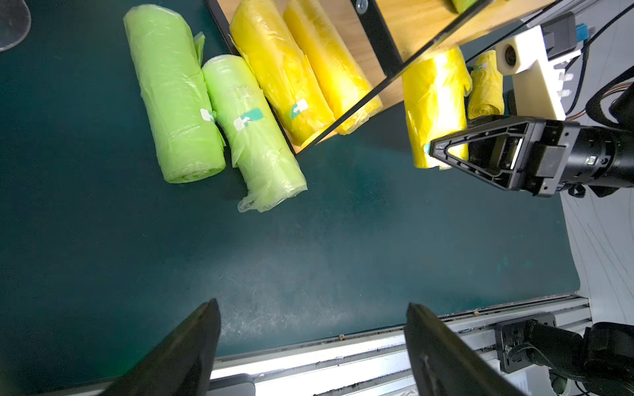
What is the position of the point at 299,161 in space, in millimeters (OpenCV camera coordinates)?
(-18, -34, 274)

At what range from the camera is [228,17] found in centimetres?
25.8

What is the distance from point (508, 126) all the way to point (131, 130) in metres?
0.340

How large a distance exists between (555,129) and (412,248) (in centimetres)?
20.0

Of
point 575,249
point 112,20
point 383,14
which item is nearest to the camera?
point 383,14

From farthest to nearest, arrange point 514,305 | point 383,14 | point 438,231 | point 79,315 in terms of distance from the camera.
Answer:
point 514,305 > point 438,231 > point 79,315 > point 383,14

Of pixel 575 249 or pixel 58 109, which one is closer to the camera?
pixel 58 109

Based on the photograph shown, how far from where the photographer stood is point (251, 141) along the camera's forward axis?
0.670 ft

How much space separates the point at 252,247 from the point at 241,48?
191 mm

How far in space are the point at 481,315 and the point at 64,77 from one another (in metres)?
0.603

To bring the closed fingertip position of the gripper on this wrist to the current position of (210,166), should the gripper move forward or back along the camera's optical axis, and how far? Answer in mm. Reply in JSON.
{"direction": "forward", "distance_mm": 93}

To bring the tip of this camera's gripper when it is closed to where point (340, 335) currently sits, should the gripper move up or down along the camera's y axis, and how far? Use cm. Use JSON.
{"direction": "down", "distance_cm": 10.8}

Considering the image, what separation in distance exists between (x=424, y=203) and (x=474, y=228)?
0.413 ft

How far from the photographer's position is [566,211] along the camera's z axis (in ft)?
1.829

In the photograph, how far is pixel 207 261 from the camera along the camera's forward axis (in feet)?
0.709

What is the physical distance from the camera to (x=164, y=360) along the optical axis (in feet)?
0.204

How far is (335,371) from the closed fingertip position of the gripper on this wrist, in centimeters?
21.1

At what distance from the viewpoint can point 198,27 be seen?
248 millimetres

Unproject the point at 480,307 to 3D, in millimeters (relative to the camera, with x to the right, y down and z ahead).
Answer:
(280, 183, 372)

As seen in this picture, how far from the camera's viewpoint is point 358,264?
0.937 ft

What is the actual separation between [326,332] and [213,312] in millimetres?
206

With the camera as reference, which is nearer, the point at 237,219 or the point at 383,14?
the point at 383,14

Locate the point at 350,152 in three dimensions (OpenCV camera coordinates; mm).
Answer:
(52, -50, 309)

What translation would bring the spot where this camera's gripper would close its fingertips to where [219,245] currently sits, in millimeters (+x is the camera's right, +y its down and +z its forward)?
(-94, 1, 127)

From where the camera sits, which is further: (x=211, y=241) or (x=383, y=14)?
(x=211, y=241)

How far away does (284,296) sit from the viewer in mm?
241

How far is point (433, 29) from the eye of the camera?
130 mm
